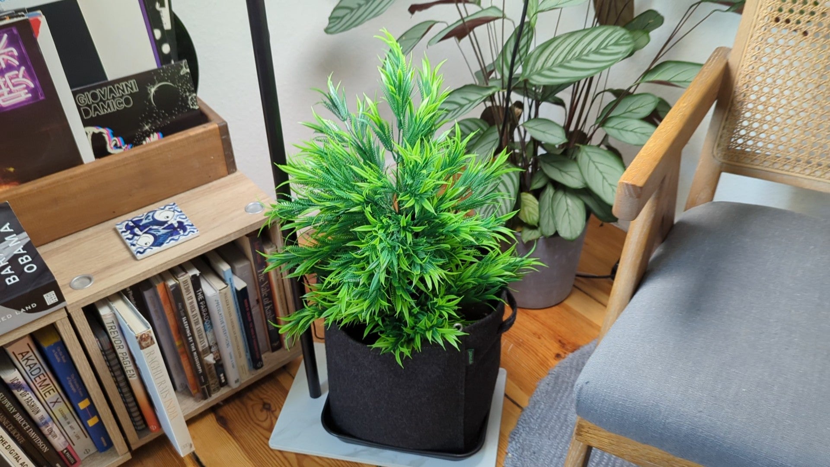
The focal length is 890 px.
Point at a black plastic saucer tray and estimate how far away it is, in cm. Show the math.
Location: (416, 452)
Edges: (324, 427), (478, 450)
Size in pixels = √((478 − 324)² + (450 − 427)²) = 156 px
True size ≈ 22.8 cm
Distance from the camera = focal length × true size / size in pixels = 890 × 22.8 / 156 = 130.1 cm
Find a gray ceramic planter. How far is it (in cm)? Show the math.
Location: (549, 276)
Edges: (526, 307), (586, 226)
Size in pixels = √((586 − 526)² + (307 − 226)²) = 101 px
True size ≈ 17.1 cm
Distance from the camera = focal length × true size / size in pixels = 890 × 17.1 / 101 = 150.7 cm
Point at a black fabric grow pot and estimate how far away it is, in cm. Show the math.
Location: (416, 389)
Edges: (327, 404), (496, 375)
Size in pixels = √((496 − 327)² + (404 − 375)²) = 171 px
True size ≈ 22.7 cm
Distance from the camera = focal length × true size / size in pixels = 890 × 22.7 / 171 = 118.1 cm
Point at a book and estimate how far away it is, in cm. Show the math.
Location: (153, 373)
Edges: (119, 293), (187, 453)
Size in pixels = √((187 − 119)² + (453 − 293)²) = 174 px
True size ≈ 22.2 cm
Distance from the camera = focal length × true size / size in pixels = 890 × 22.2 / 174 = 113.6 cm
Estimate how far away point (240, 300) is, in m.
1.292
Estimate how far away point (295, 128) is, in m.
1.597
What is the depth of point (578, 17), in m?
1.569
